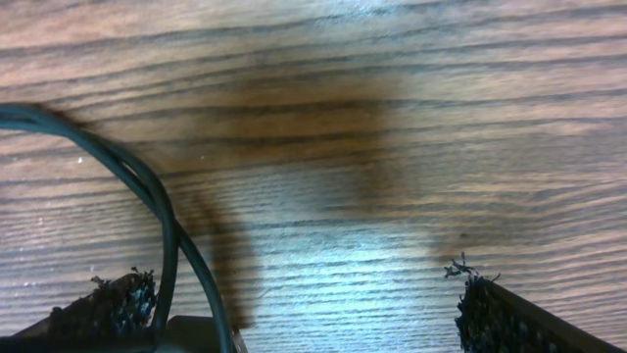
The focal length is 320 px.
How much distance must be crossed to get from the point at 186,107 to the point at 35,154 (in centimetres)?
5.4

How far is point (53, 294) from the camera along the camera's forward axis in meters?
0.119

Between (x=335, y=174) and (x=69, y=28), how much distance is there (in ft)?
0.293

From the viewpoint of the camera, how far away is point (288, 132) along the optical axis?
0.323ft

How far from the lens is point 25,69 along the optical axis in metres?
0.095

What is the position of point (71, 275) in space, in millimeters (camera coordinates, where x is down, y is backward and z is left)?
(37, -116, 89)

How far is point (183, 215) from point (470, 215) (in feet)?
0.315

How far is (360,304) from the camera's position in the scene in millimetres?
116

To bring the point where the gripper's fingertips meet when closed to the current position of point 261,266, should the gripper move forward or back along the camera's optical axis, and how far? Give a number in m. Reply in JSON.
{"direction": "forward", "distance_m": 0.018}

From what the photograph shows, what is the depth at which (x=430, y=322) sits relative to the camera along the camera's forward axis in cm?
11.7

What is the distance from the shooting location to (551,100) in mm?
93

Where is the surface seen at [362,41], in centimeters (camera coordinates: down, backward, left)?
(-3.8, -9.0, -1.5)

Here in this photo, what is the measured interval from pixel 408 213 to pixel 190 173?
7.2 centimetres

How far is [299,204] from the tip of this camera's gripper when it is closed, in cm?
2.7

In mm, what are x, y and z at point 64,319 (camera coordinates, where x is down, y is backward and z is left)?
(29, -63, 50)

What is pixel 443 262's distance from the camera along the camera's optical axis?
110 mm

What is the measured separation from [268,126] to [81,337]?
0.068 metres

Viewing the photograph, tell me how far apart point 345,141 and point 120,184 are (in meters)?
0.075

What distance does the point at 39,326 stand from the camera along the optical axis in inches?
2.45

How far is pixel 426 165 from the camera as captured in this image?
0.100 m

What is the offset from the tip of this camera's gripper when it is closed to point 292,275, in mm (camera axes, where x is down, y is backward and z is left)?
(1, -18, 6)

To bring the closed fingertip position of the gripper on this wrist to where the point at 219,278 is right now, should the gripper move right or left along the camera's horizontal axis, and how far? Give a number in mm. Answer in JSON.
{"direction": "left", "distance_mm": 33}
